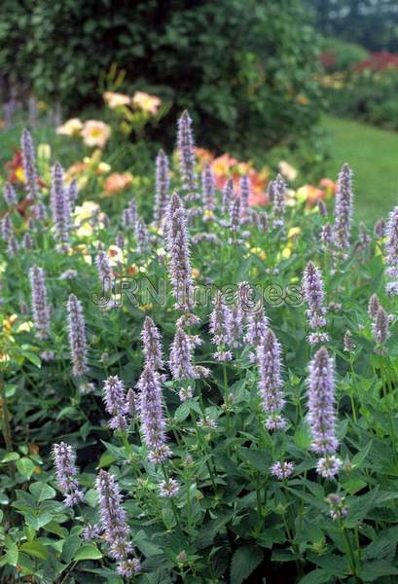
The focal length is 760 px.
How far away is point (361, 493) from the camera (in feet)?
6.95

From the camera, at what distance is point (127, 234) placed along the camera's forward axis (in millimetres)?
3295

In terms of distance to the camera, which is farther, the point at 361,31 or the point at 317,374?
the point at 361,31

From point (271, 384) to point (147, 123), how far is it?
5337mm

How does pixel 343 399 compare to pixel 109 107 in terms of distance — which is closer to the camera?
pixel 343 399

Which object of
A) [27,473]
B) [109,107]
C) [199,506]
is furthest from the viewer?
[109,107]

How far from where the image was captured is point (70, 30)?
21.2ft

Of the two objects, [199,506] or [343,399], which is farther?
[343,399]

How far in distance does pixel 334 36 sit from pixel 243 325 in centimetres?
2845

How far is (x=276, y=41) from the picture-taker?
23.1 feet

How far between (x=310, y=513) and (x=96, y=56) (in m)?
5.33

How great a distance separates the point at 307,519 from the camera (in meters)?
1.82

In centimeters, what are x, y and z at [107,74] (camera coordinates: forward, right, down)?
(652, -79, -187)

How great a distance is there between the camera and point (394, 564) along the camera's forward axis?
1.80 metres

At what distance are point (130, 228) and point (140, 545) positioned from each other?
1724mm

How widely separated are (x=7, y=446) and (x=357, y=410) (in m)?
1.20

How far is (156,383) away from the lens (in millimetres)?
1704

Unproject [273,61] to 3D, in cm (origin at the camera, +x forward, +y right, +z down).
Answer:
(689, 68, -209)

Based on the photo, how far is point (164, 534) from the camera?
1854 mm

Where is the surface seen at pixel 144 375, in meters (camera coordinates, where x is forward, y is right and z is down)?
(1.68, -0.12, 0.19)

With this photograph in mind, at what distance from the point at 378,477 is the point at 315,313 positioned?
0.43m

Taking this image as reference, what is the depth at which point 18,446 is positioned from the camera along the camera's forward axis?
106 inches

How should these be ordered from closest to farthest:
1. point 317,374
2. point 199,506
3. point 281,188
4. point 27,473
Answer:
1. point 317,374
2. point 199,506
3. point 27,473
4. point 281,188
